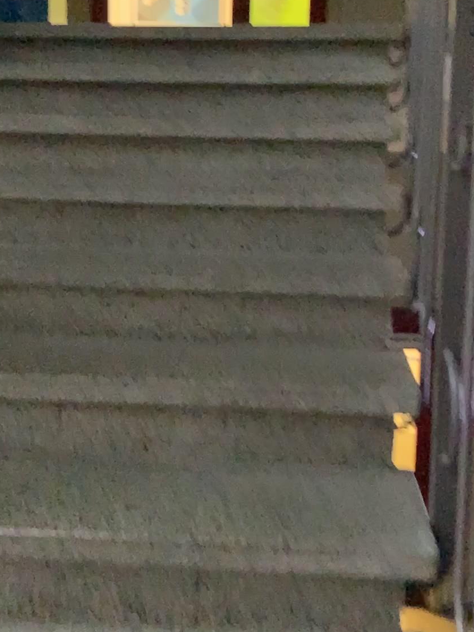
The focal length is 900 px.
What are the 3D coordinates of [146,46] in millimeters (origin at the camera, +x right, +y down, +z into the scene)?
(-276, -823, 2739)

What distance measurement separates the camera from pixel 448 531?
1373mm

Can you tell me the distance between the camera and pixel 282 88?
2632 mm

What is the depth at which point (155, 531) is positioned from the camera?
4.56 feet

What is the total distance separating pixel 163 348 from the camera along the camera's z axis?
183 cm

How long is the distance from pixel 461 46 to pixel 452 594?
2.62 ft

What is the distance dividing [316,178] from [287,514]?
1130 mm

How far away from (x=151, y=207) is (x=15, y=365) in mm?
648

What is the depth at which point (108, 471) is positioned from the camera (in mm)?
1621

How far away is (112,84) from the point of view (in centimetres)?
274

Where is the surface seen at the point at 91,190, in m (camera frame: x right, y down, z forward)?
(-0.38, -0.32, 2.32)

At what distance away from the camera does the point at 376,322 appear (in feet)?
6.13

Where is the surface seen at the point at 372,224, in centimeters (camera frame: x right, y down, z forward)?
(33, -22, 222)

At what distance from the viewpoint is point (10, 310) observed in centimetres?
197

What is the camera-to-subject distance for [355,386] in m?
1.60

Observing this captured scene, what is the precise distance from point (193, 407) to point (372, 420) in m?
0.32
